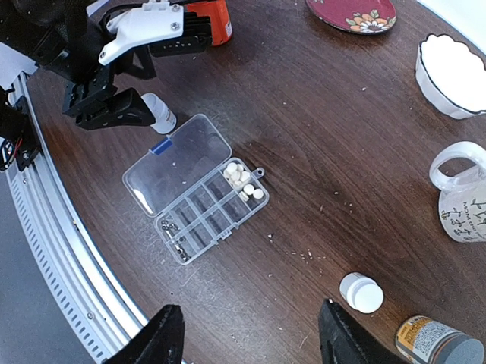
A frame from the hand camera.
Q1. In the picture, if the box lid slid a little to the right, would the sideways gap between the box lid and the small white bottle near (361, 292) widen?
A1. no

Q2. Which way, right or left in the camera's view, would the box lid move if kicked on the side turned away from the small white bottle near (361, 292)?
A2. right

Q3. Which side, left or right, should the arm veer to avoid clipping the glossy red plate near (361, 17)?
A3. left

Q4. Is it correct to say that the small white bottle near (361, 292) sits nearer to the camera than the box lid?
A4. yes

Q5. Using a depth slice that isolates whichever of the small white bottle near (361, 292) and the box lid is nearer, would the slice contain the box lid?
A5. no

